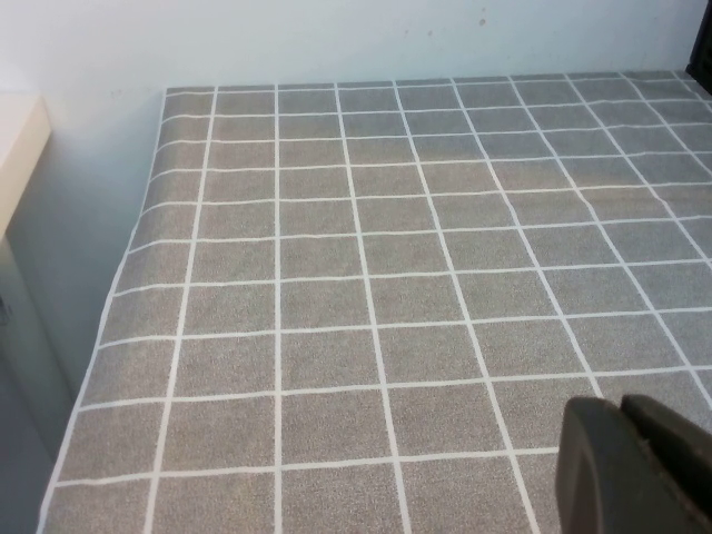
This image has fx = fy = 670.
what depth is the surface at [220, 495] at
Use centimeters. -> 26.6 cm
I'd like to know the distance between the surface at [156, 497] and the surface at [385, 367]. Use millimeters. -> 117 mm
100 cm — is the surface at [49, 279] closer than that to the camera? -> yes
